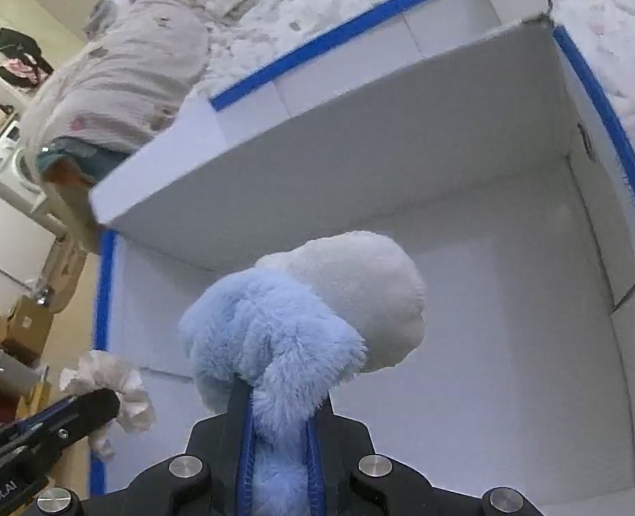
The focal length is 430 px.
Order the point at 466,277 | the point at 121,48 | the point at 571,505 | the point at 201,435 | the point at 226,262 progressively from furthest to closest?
the point at 121,48, the point at 226,262, the point at 466,277, the point at 571,505, the point at 201,435

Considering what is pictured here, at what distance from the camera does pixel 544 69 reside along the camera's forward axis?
0.591 feet

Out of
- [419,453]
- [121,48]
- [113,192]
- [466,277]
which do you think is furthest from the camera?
[121,48]

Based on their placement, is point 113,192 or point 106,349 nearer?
point 106,349

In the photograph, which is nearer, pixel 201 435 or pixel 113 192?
pixel 201 435

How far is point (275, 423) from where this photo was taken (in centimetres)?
9.8

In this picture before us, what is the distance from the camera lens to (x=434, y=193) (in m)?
0.29

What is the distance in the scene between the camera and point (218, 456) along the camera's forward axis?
0.272 ft

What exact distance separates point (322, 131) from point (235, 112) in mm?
281

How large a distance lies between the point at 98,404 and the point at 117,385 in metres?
0.01

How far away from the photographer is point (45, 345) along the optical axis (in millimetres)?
1853

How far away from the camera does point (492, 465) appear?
0.707 feet

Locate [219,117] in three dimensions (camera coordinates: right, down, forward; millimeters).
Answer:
(-116, -170, 484)

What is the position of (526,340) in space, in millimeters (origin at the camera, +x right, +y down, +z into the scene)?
(127, 48, 231)

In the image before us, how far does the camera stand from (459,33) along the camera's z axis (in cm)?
35.5

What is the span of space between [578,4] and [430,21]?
0.24 m

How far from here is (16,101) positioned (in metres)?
2.39

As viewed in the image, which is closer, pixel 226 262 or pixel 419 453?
pixel 419 453

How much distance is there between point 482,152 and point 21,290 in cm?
274.5

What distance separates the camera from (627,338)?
0.18 m

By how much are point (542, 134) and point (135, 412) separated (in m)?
0.28

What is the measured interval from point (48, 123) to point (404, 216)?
0.56 meters

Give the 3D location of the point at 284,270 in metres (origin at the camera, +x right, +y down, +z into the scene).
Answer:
(-0.010, 0.004, 0.130)
